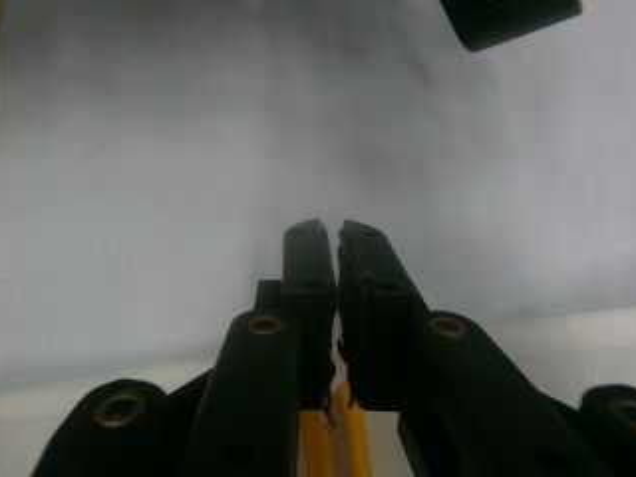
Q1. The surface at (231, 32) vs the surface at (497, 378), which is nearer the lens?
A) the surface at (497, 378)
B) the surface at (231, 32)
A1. A)

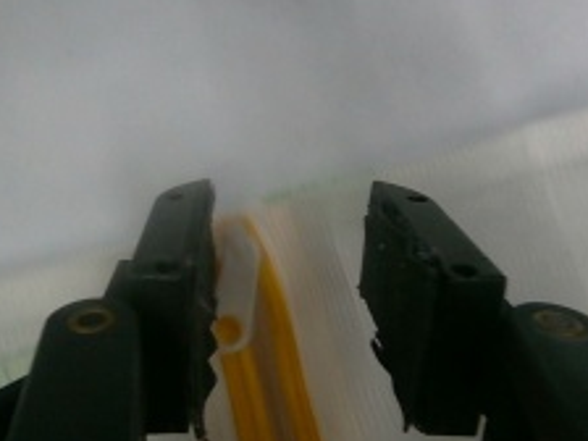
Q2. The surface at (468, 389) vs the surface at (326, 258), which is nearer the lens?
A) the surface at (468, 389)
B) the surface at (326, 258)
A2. A)

